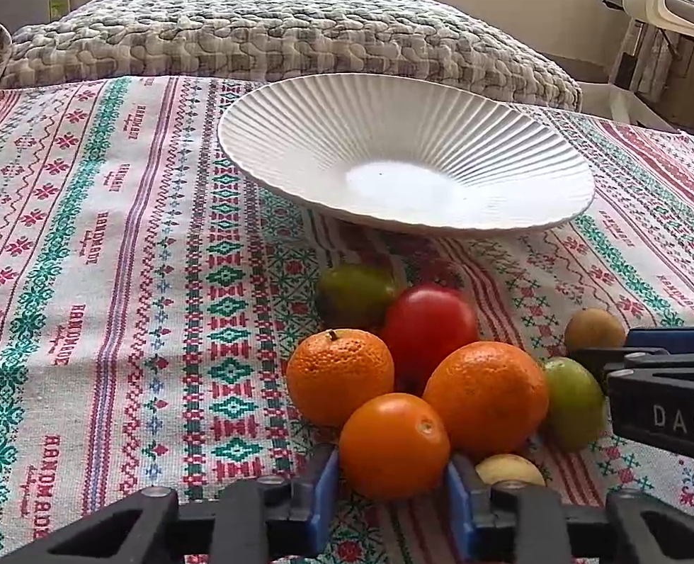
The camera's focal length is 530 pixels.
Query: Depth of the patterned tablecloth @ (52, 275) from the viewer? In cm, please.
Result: Roughly 22.1 centimeters.
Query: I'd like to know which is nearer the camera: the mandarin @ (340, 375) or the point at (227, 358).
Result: The mandarin @ (340, 375).
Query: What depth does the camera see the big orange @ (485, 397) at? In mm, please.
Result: Roughly 153 millimeters.
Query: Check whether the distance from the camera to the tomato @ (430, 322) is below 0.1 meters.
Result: Nope.
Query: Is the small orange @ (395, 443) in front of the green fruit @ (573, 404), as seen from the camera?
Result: Yep.
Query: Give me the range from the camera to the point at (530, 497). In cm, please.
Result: Roughly 9.0 centimeters.
